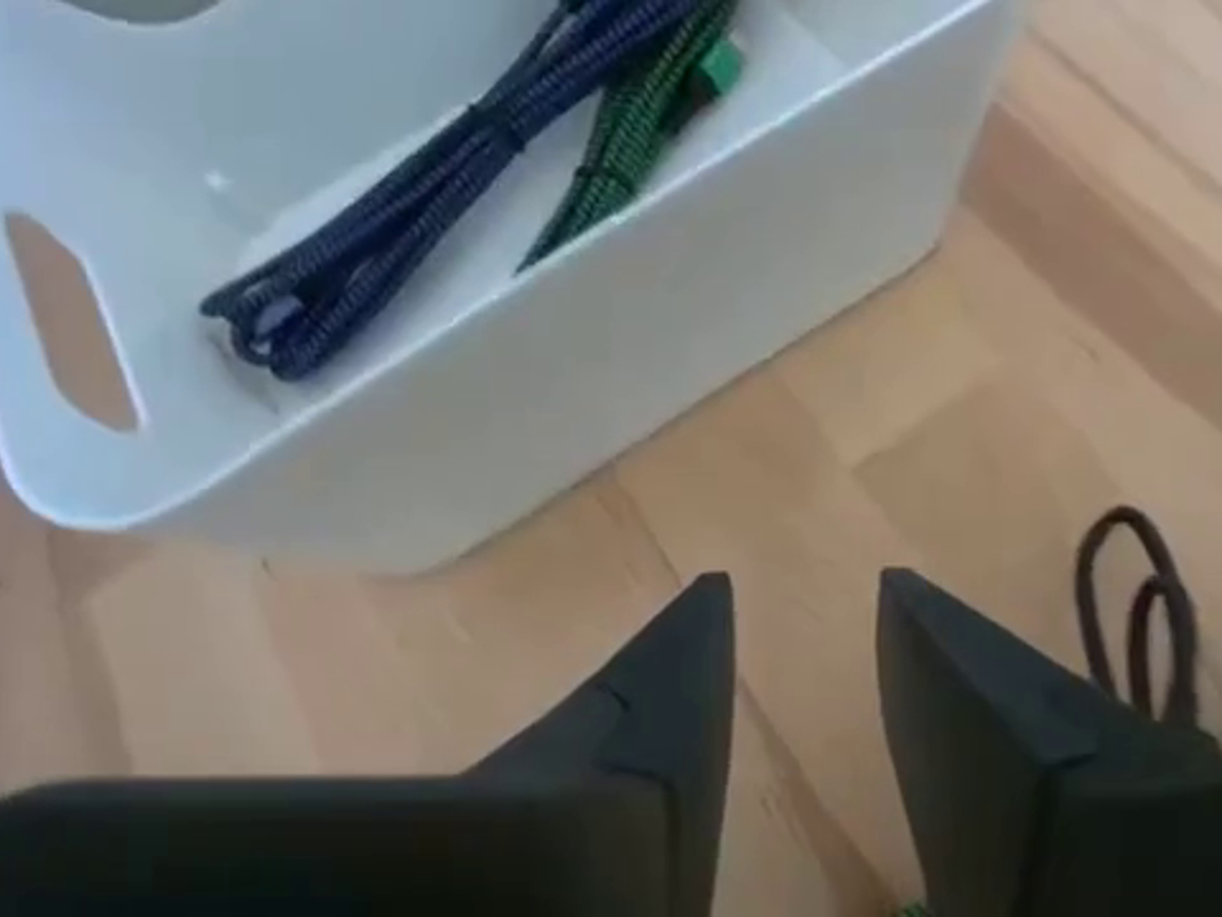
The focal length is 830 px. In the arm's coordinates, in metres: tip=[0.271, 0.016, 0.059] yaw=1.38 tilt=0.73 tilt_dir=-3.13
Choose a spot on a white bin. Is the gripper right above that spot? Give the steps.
White bin: pixel (174, 138)
Going straight down, the gripper lands at: (842, 666)
Gap right in the image: about -0.159 m
Gap up in the image: about 0.126 m
Image right, in the arm's axes = (cos(yaw), sin(yaw)) = (cos(1.38), sin(1.38)) = (0.190, 0.982)
Image up, in the arm's axes = (-sin(yaw), cos(yaw)) = (-0.982, 0.190)
Move = gap right * image right + gap up * image up = -0.159 * (0.190, 0.982) + 0.126 * (-0.982, 0.190) = (-0.154, -0.132) m
Goal = tip + move = (0.271, 0.016) + (-0.154, -0.132) = (0.117, -0.116) m
Distance to move = sqrt((-0.154)^2 + (-0.132)^2) = 0.203 m
Lined up (within 0.02 m)? 0.203 >= 0.02, so no
